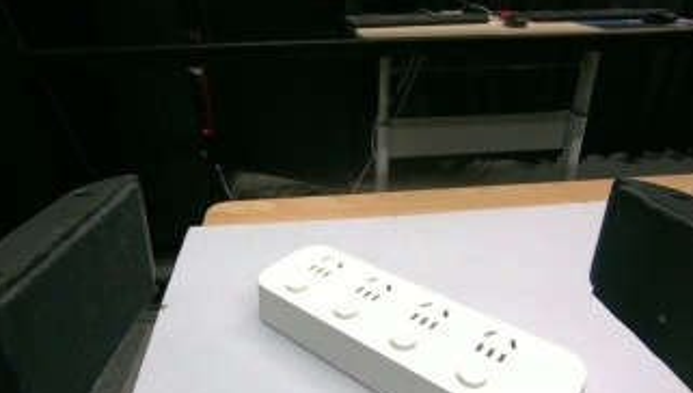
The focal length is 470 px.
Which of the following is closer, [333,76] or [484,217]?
[484,217]

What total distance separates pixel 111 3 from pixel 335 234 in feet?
3.99

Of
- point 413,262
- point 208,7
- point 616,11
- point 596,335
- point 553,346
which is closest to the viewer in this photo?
point 553,346

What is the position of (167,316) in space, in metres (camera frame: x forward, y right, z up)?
(0.324, -0.127, -0.085)

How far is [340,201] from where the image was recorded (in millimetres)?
545

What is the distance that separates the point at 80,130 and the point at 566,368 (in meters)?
1.34

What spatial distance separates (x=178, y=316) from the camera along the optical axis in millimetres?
324

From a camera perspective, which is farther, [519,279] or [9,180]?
[9,180]

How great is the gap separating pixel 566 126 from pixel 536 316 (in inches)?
70.72

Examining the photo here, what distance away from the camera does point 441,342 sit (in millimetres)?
256

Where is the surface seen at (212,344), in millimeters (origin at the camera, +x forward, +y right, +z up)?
(298, -87, -96)

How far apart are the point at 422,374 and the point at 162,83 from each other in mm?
1384

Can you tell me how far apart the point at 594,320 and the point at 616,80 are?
2474 millimetres

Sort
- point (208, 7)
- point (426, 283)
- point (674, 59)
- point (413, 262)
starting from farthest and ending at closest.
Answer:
point (674, 59) > point (208, 7) > point (413, 262) > point (426, 283)

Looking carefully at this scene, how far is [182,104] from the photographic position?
1456mm

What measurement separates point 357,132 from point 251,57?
3.813 feet

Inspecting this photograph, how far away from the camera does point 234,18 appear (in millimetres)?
1992

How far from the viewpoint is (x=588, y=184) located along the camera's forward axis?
0.57m

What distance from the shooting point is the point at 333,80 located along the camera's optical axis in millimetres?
2065

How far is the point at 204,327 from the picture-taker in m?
0.31

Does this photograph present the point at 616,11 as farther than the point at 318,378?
Yes

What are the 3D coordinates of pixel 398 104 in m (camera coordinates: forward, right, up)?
(2.312, 0.251, 0.446)

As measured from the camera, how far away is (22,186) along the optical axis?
1.14 metres
